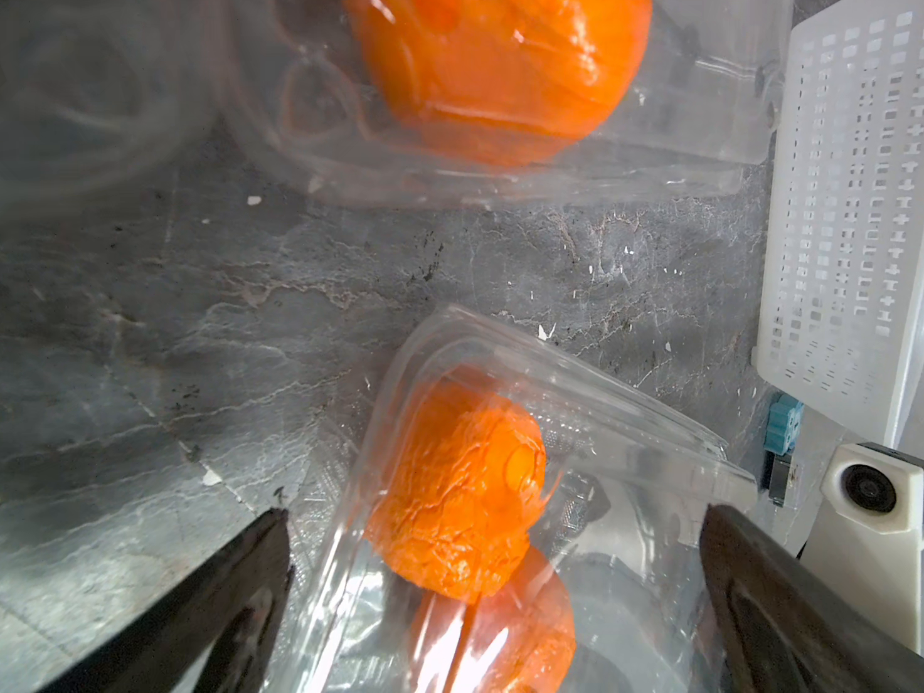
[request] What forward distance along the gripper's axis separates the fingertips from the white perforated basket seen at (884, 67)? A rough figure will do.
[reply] Around 0.24 m
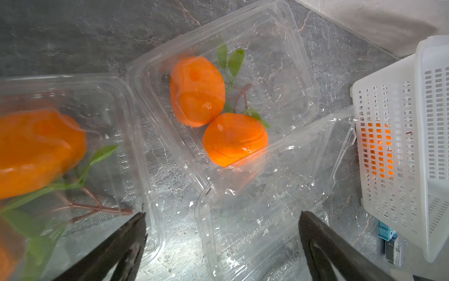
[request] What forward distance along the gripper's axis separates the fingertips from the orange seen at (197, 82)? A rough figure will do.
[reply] Around 0.08 m
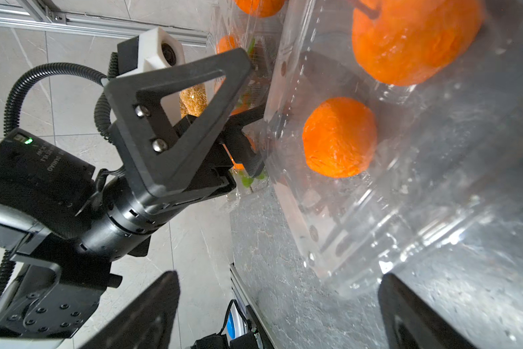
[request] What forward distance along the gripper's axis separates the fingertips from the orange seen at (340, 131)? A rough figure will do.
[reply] Around 0.08 m
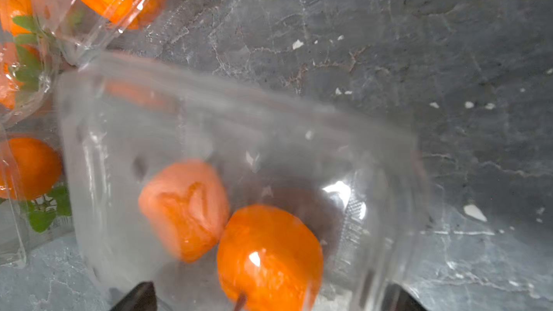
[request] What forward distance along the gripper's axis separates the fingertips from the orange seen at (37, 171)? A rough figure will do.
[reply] Around 0.15 m
